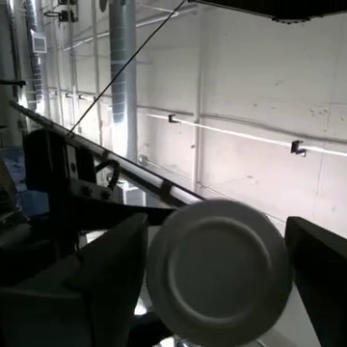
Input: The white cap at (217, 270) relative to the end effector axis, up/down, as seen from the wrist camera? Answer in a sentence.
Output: The gripper's vertical error to the white cap at (217, 270), expressed in its own frame, is 0.3 centimetres down.
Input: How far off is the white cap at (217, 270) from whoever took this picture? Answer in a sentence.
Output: Relative to the camera, the white cap at (217, 270) sits at a depth of 9.2 centimetres.
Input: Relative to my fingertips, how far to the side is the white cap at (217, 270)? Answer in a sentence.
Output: The lateral shift required before the jaws line up with the white cap at (217, 270) is 0.2 centimetres to the left.
